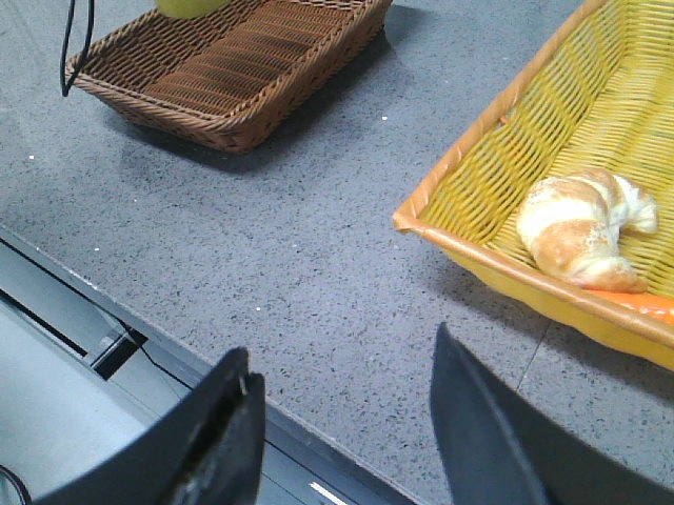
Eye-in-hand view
Question: Relative to my gripper, is the yellow basket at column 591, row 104 on the left or the right?
Answer: Right

Question: Robot, how far forward along the approach axis is the yellow basket from your fingertips?
Answer: 38.1 cm

